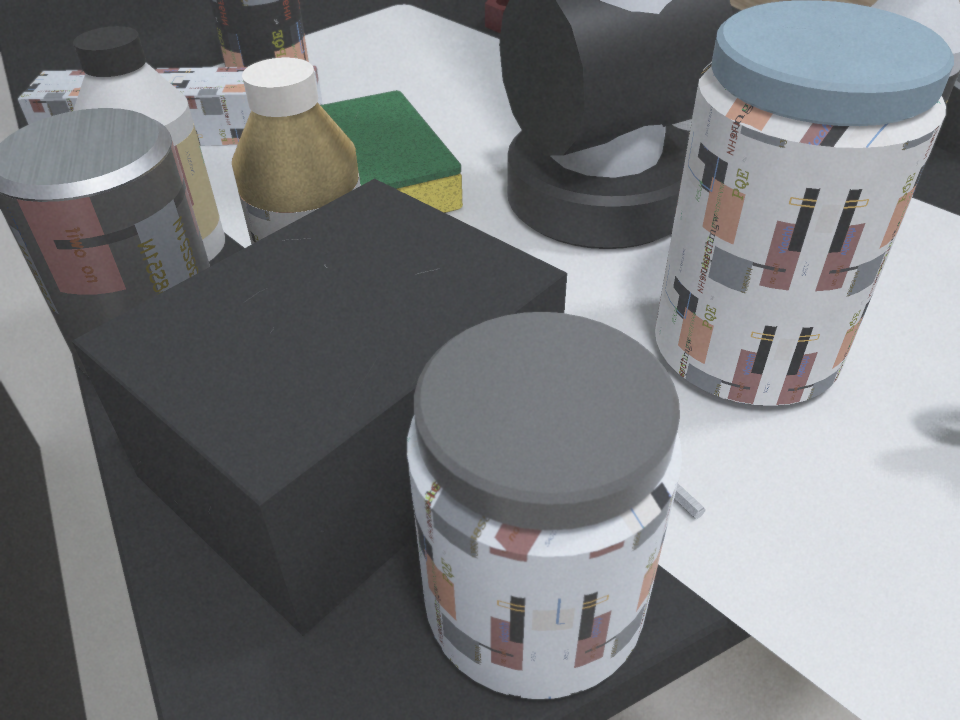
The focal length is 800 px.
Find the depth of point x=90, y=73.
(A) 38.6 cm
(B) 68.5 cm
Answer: A
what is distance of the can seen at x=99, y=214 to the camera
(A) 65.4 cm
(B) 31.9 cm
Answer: B
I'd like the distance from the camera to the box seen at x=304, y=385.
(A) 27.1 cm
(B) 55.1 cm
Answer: A
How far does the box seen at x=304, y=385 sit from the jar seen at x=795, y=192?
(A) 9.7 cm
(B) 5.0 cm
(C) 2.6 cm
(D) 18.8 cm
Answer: D
